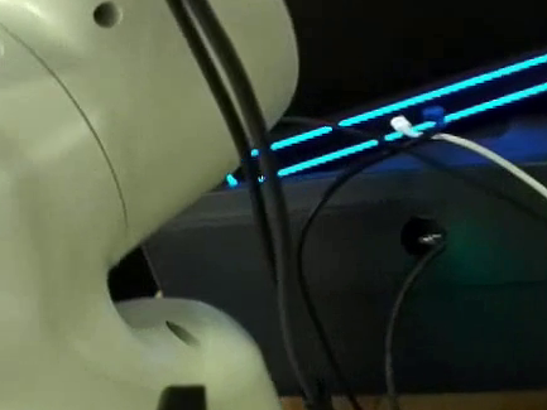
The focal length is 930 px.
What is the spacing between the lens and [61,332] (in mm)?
312

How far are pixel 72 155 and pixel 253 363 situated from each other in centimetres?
14.5

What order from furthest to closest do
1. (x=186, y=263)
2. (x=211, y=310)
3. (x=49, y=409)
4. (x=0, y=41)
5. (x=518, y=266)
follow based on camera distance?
1. (x=186, y=263)
2. (x=518, y=266)
3. (x=211, y=310)
4. (x=49, y=409)
5. (x=0, y=41)

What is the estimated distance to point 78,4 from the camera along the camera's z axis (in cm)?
30.2

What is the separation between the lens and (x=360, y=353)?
0.632 m

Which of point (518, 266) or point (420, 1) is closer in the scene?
point (518, 266)

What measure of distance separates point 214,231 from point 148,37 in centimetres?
31.0

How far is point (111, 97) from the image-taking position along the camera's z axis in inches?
12.21

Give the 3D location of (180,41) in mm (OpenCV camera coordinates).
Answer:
(-32, -55, 323)

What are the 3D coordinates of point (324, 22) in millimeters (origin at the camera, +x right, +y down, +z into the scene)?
(37, -131, 684)

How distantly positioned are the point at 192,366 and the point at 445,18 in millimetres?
380

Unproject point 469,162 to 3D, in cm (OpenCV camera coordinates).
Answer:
(11.0, -2.3, 52.3)

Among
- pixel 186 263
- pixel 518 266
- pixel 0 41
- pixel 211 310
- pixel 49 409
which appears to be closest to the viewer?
pixel 0 41

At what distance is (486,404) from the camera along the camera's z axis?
640 millimetres

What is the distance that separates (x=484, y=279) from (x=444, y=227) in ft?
0.148

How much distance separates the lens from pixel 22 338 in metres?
0.300

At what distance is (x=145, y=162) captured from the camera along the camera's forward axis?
0.324 meters

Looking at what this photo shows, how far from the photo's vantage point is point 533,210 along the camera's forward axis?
0.515 metres

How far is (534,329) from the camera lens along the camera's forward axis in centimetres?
58.1

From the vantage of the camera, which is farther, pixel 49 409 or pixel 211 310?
pixel 211 310

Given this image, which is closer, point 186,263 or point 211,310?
point 211,310

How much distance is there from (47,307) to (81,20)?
0.093 m

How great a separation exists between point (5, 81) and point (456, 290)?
0.362m
